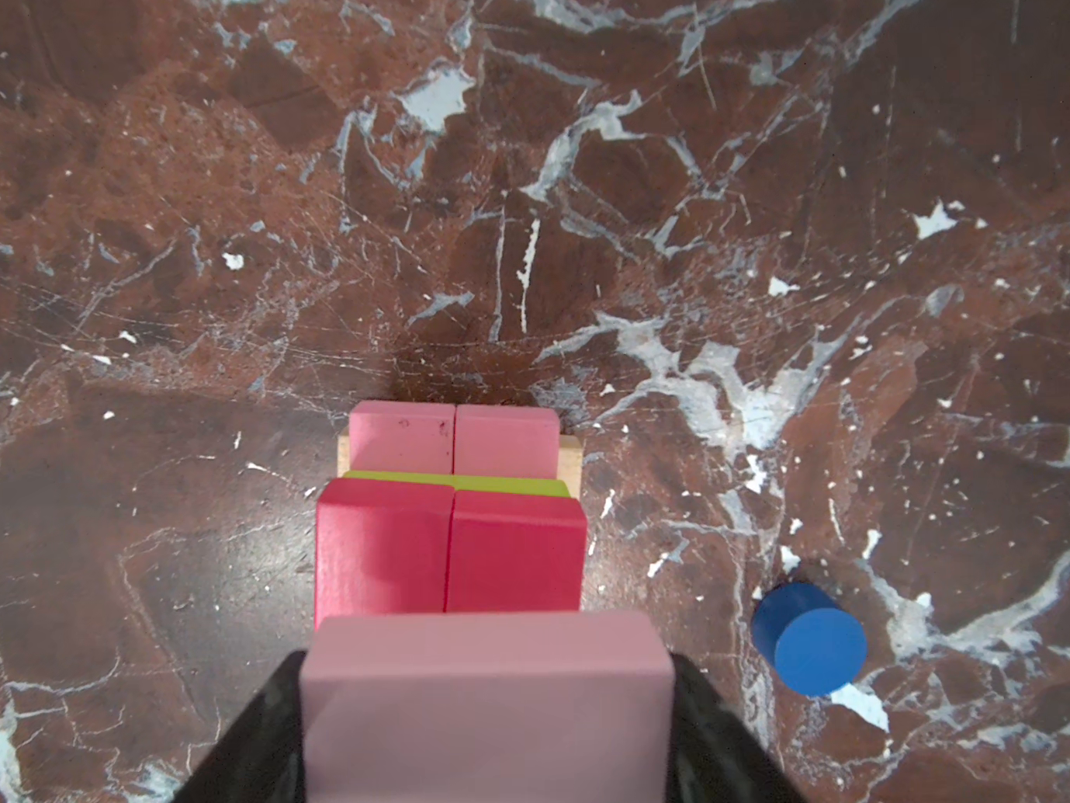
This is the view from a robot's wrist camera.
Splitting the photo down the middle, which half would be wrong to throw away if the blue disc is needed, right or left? right
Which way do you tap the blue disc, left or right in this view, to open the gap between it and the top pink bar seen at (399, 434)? right
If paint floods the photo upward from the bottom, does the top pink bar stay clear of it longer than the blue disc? yes
